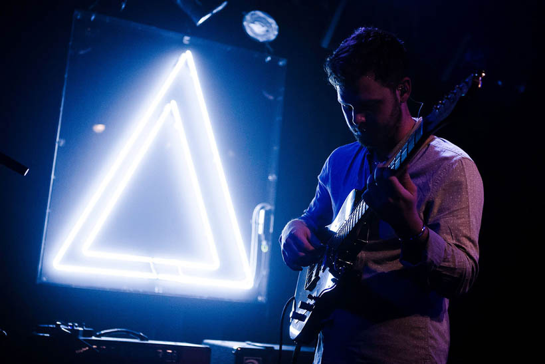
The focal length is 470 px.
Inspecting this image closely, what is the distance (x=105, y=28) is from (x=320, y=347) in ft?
9.56

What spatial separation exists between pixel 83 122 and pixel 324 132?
1927 millimetres

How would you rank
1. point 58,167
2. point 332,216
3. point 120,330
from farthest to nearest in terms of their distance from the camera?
point 58,167
point 120,330
point 332,216

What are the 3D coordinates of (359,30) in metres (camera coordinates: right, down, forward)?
(0.42, -0.73, 2.28)

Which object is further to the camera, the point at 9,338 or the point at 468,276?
the point at 9,338

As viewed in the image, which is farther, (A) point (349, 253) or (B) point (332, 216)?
(B) point (332, 216)

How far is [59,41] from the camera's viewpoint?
3486 mm

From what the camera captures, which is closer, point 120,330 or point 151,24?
point 120,330

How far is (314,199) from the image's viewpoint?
2.43 metres

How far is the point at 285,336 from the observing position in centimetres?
375

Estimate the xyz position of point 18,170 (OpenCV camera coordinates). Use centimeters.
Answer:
(-106, -5, 197)

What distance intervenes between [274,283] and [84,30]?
7.93 ft

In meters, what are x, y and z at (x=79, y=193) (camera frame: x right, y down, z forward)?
(-1.39, 0.08, 3.40)

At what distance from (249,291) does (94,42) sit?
2.22 m

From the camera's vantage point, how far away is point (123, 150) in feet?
11.4

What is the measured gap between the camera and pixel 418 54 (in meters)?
3.53

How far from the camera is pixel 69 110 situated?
135 inches

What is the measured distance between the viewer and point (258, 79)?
13.0 feet

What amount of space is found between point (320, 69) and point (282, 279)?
1806mm

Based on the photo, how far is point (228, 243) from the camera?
3.63m

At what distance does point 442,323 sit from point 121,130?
2.73 metres

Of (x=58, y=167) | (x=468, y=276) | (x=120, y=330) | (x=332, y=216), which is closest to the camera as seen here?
(x=468, y=276)

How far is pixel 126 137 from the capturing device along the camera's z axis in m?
3.57
